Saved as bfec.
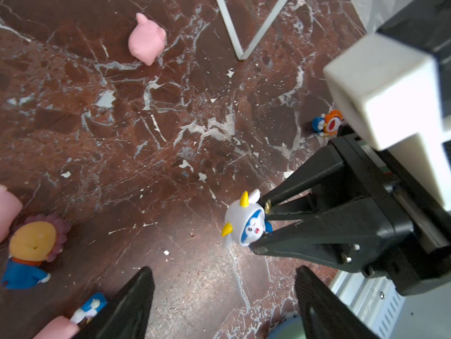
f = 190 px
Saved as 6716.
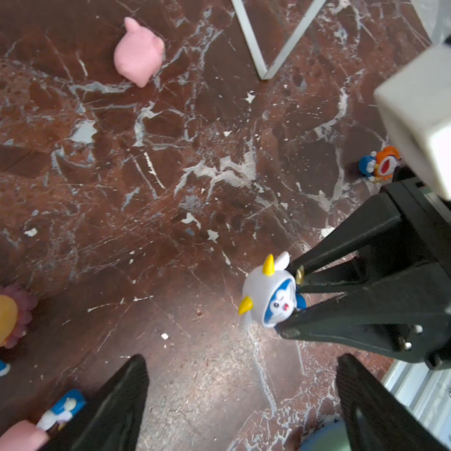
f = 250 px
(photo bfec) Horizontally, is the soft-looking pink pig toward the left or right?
left
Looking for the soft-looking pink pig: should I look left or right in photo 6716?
left
